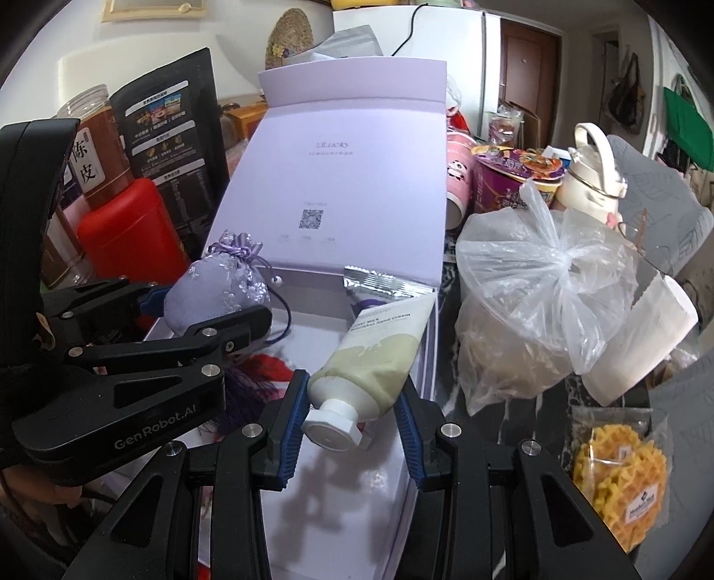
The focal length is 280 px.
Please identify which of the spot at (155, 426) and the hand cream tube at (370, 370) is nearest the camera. Closer: the spot at (155, 426)
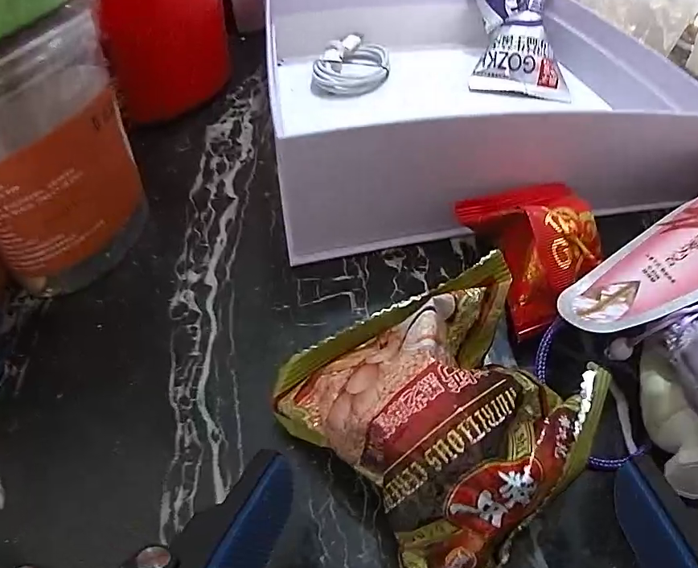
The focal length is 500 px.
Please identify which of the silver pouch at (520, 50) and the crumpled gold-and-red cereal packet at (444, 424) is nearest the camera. Closer: the crumpled gold-and-red cereal packet
